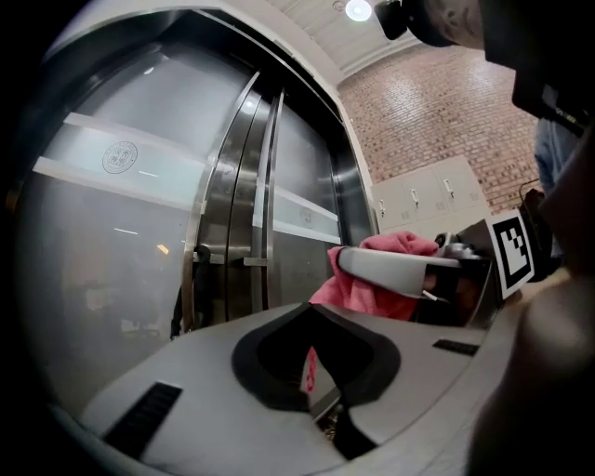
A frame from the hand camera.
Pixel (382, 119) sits 139.0 centimetres from the camera.
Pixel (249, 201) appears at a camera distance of 53.0 centimetres.
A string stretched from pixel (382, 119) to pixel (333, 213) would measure 169.2 centimetres.
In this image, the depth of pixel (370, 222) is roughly 96.7 centimetres.
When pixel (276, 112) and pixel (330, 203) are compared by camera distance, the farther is pixel (330, 203).
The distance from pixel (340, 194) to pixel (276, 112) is 77.9 centimetres.
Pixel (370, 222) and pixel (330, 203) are 33.2 centimetres apart.
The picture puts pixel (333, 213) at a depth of 101.7 centimetres.
